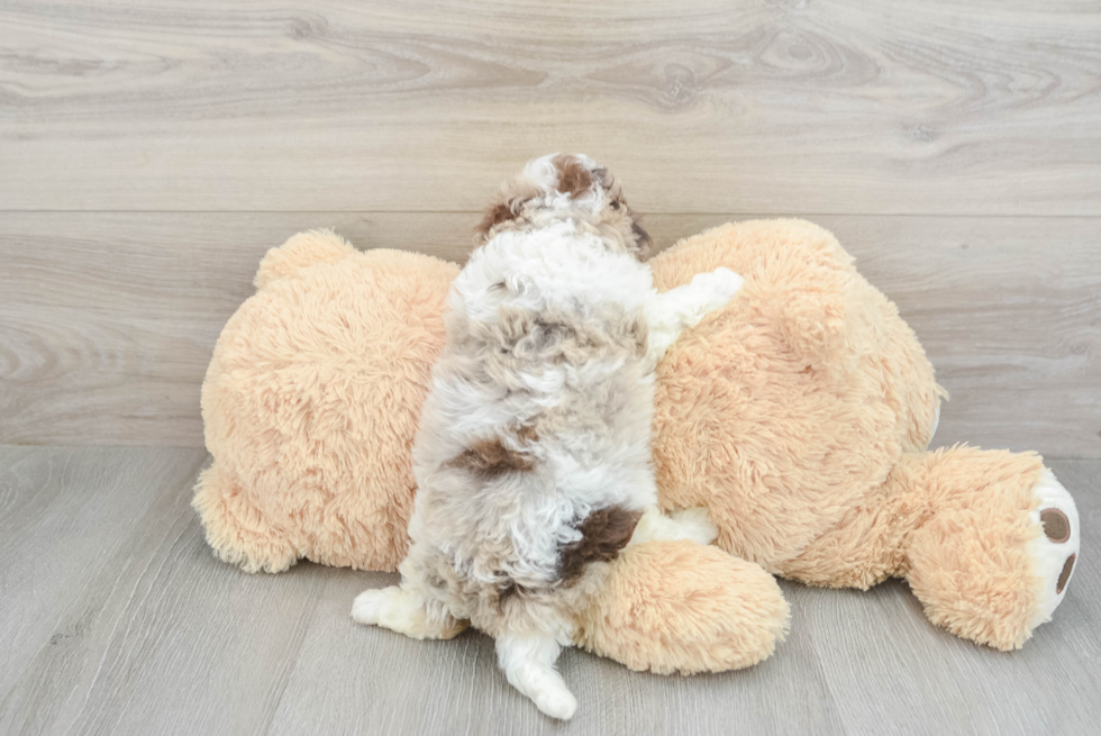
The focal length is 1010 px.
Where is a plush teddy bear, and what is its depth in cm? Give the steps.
Location: (720, 443)
Opposite edges: (208, 389), (1071, 510)
Size in pixels = √((1071 - 208)² + (510 - 389)²) = 871 px
Physical size ≈ 56.0 cm
Distance = focal length × physical size / size in pixels = 1010 × 56.0 / 871 = 64.9 cm
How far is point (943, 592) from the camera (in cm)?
63.4
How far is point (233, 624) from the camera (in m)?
0.663
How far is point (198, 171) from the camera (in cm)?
76.0
